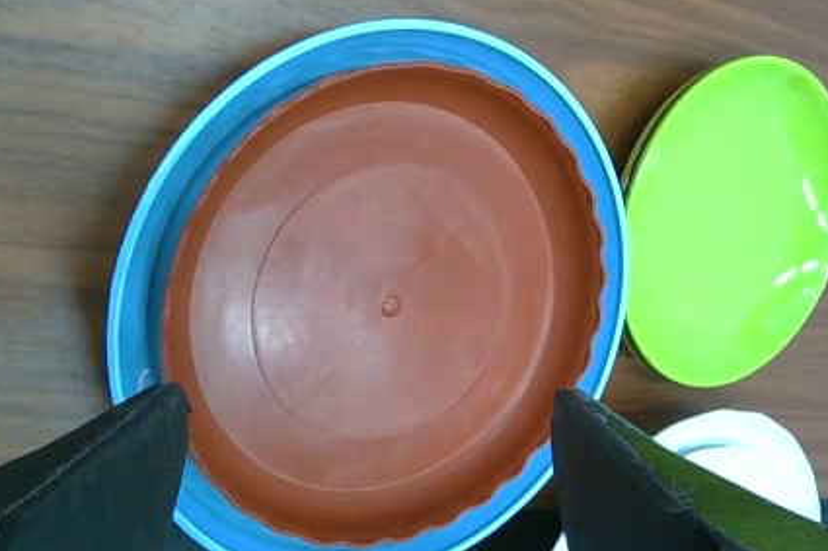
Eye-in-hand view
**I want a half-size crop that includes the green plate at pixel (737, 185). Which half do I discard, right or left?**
left

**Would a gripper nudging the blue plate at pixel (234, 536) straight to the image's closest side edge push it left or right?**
left

